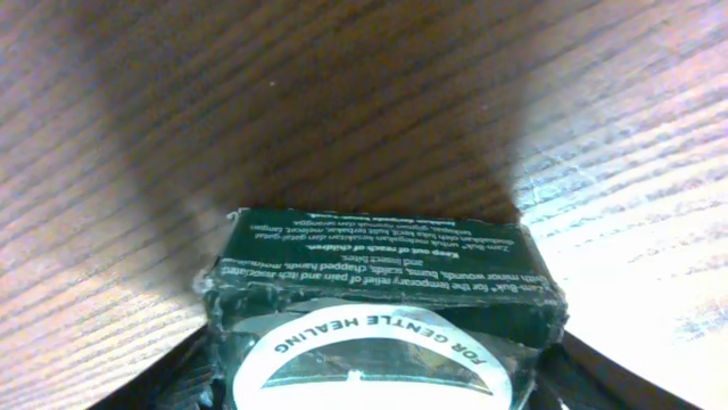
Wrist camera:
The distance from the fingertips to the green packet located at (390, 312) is 4 cm.
